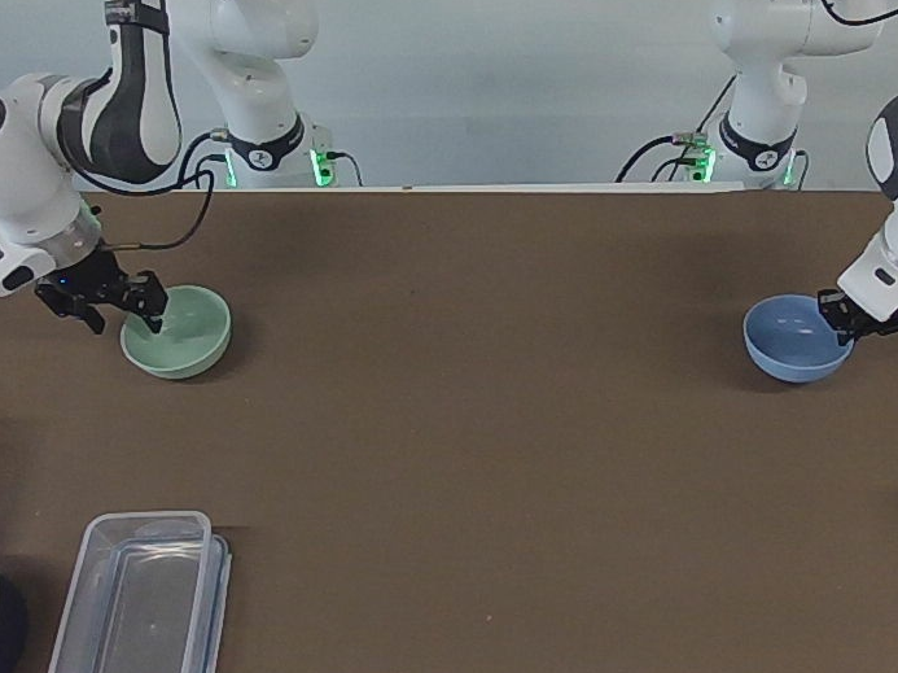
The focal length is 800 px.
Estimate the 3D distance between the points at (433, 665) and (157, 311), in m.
0.541
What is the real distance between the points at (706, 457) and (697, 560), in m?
0.136
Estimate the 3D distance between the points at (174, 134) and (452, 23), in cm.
100.3
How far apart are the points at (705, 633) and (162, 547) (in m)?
0.612
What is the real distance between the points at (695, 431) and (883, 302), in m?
0.286
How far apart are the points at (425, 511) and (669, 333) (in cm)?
41.4
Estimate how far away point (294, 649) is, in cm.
84.1
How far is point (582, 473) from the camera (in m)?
0.968
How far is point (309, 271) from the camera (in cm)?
114.4
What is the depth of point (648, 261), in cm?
117.0
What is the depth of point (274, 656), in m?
0.838
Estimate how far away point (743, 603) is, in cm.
88.0
